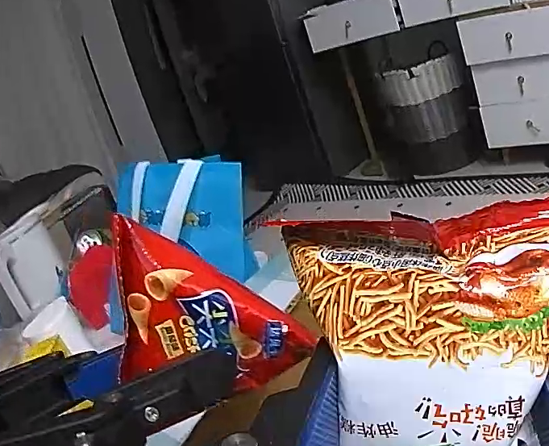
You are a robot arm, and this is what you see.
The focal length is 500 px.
From the look of it, the spot at pixel (124, 84) is 2.96 m from the camera.
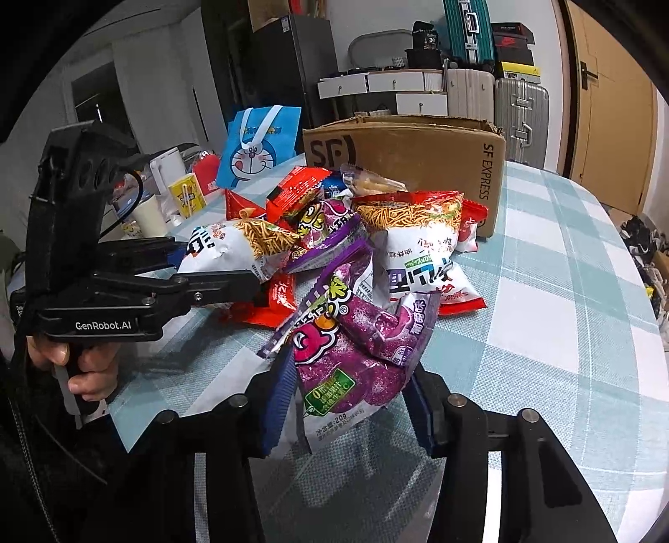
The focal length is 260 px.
From the look of it, the spot at pixel (169, 265) is 0.16 m from the camera.
